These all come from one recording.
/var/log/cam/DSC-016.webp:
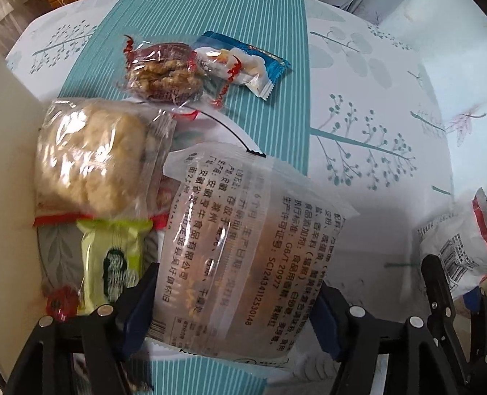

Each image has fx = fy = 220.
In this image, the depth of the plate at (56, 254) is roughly 5.0 in.
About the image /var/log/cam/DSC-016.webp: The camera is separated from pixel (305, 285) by 3.4 in.
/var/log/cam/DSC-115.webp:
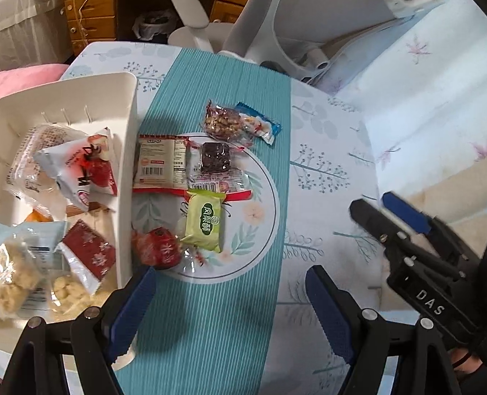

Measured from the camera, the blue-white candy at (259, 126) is 12.6 in away.
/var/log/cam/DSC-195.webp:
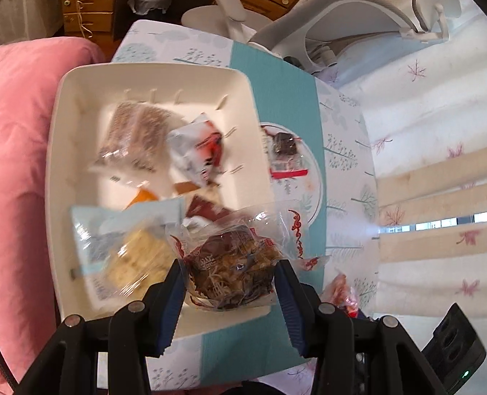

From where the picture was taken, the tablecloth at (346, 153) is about 19.6 in away.
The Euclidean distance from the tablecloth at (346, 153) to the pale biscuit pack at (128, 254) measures 19.7 in.
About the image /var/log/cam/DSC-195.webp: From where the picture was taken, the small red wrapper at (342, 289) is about 6.4 in away.
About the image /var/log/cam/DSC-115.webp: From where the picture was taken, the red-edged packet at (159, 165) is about 10.4 in away.
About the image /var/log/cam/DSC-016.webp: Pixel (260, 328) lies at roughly 3.3 in from the camera.
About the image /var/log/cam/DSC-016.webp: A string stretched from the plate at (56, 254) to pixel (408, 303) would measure 12.8 in.
